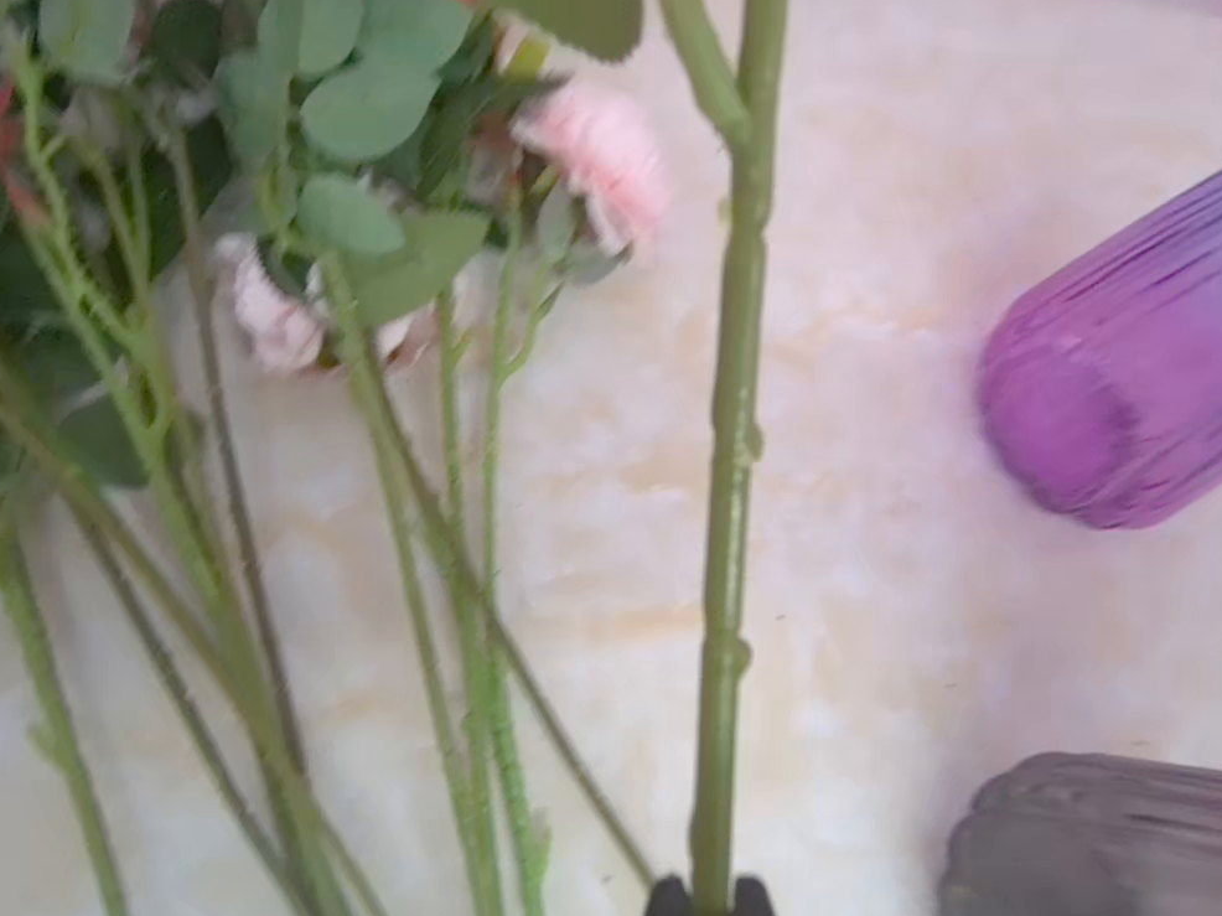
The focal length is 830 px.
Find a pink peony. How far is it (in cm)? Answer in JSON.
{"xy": [589, 129], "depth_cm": 29.7}
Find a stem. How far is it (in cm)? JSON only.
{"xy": [721, 635], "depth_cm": 8.4}
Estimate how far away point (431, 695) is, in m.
0.27
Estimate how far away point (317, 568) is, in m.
0.27
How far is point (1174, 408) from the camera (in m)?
0.29
